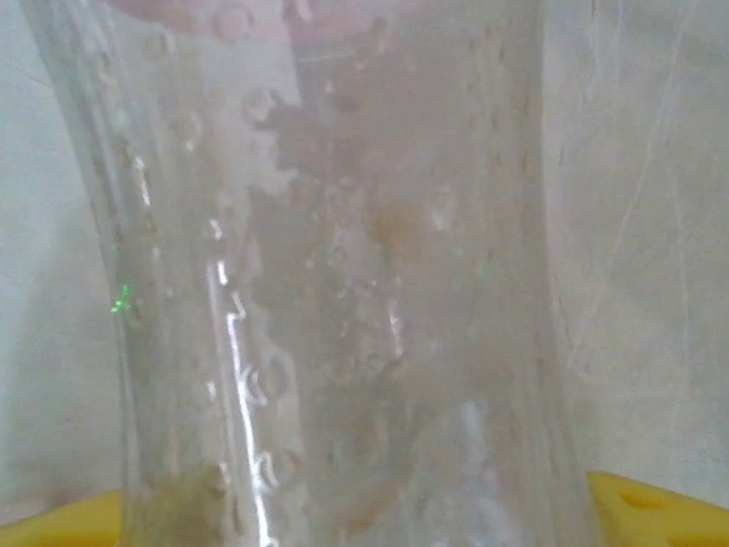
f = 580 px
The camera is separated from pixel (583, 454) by 5.3 in.
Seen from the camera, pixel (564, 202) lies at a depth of 5.5 in.
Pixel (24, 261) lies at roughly 6.6 in from the camera.
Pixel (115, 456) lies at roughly 6.2 in from the camera.
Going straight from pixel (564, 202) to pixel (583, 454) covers 2.4 in.
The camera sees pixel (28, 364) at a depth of 6.5 in.
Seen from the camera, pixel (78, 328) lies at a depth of 6.4 in.
